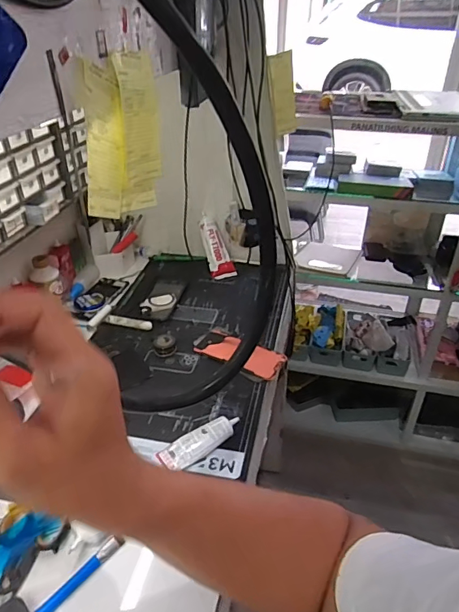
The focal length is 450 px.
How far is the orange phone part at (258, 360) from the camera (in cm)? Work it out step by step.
Edge pixels: (198, 338), (280, 370)
Actual span ≈ 15.6 cm
Span in the image = sqrt((280 - 198)^2 + (370 - 338)^2) = 88 px
Depth = focal length * actual span / span in the image = 450 * 15.6 / 88 = 79.8 cm
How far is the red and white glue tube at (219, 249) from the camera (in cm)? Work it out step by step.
Edge pixels: (203, 216), (229, 278)
Actual span ≈ 15.4 cm
Span in the image = sqrt((229 - 203)^2 + (278 - 216)^2) = 67 px
Depth = focal length * actual span / span in the image = 450 * 15.4 / 67 = 103.4 cm
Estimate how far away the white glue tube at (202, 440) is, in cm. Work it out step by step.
Edge pixels: (160, 464), (239, 418)
Actual span ≈ 12.6 cm
Span in the image = sqrt((239 - 160)^2 + (464 - 418)^2) = 91 px
Depth = focal length * actual span / span in the image = 450 * 12.6 / 91 = 62.3 cm
